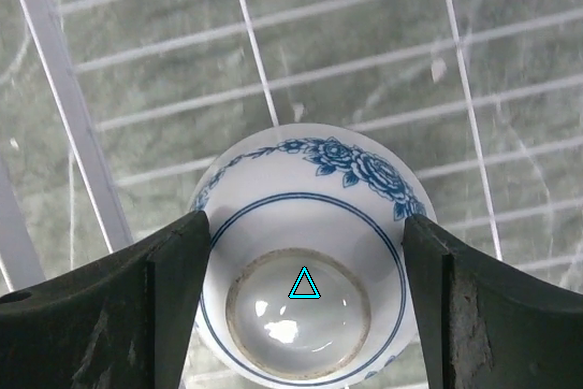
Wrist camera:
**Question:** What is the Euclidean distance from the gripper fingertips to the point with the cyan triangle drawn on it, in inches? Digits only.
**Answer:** 0.9

